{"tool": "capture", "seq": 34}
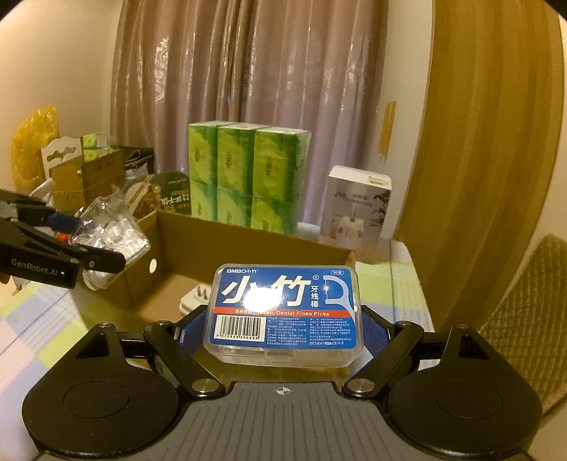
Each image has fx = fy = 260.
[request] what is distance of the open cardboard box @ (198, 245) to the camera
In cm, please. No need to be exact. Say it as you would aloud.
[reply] forty-two centimetres
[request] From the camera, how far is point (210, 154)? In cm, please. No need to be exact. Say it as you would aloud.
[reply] fifty-two centimetres
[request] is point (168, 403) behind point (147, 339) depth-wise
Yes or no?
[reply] no
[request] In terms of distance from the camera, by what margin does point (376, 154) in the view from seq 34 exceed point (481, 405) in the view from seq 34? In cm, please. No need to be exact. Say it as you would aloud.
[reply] one hundred nineteen centimetres
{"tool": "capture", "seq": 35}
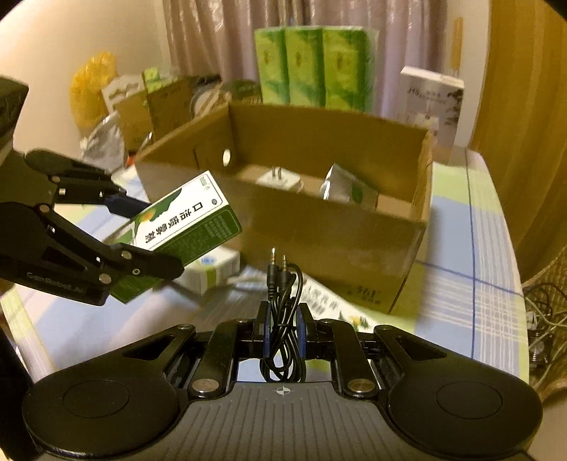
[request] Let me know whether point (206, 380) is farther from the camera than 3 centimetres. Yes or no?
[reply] yes
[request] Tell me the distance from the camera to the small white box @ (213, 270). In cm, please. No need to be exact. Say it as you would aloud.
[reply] twenty-six centimetres
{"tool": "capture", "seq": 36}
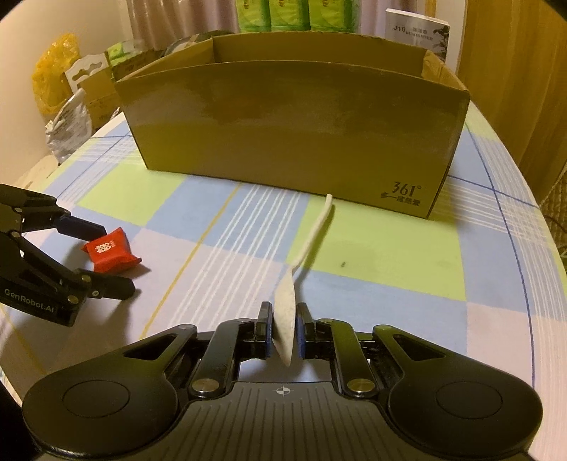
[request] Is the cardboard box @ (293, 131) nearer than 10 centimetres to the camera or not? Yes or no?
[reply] no
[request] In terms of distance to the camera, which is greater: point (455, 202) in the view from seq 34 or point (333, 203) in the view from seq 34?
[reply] point (455, 202) in the view from seq 34
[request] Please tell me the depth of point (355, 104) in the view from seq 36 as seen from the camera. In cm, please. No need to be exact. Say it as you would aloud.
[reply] sixteen centimetres
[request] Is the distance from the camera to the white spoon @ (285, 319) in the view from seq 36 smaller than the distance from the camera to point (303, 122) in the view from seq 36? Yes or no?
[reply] yes
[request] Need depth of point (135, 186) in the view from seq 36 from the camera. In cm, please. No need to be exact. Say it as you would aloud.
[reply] twenty-eight centimetres
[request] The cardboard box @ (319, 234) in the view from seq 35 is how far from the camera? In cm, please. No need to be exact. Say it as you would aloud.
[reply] twenty-two centimetres
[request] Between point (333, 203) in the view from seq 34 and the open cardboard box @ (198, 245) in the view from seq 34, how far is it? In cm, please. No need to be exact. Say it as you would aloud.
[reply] twenty-nine centimetres
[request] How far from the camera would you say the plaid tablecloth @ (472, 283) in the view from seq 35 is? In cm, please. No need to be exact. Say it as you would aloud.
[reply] twenty-six centimetres
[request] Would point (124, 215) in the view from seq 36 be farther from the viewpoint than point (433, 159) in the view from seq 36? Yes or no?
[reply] yes
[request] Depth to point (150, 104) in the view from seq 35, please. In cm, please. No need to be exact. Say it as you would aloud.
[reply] one hundred two centimetres
